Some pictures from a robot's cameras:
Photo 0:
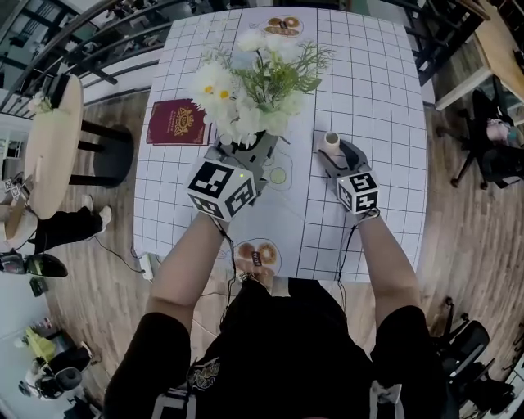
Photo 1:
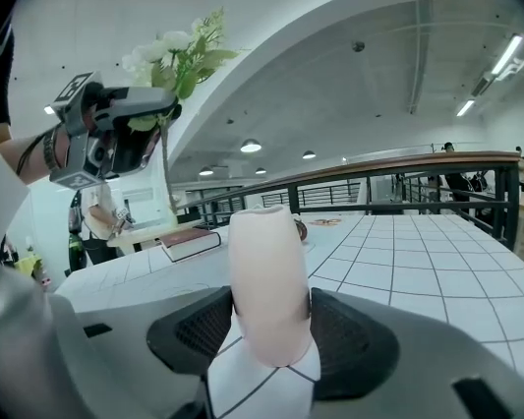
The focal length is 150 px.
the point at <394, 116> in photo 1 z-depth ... 9.9 feet
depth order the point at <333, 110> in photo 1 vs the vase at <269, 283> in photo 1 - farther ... The point at <333, 110> in photo 1
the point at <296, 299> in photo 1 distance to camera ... 0.3 feet
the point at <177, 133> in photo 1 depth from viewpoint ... 7.6 feet
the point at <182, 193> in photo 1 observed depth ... 18.4 feet
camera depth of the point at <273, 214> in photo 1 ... 0.3 feet
